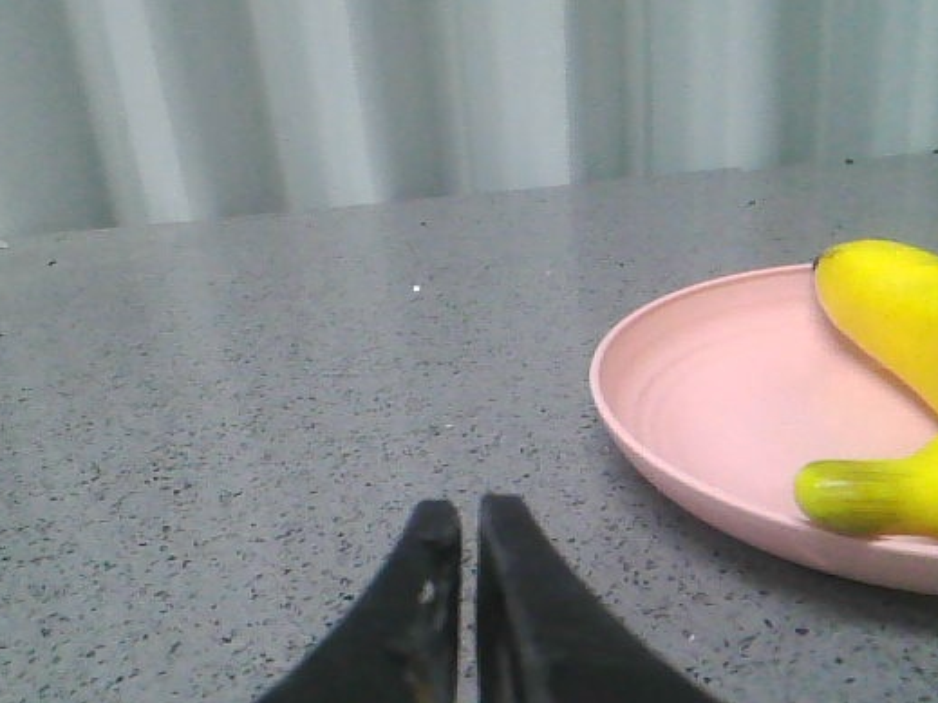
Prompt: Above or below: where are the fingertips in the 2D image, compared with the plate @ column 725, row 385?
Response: Below.

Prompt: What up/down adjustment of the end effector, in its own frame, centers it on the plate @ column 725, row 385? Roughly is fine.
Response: Down by 0.06 m.

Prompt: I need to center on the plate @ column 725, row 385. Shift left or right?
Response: Right.

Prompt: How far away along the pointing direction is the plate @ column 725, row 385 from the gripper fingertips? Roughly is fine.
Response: 0.21 m.

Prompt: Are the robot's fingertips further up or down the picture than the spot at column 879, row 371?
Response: Down.

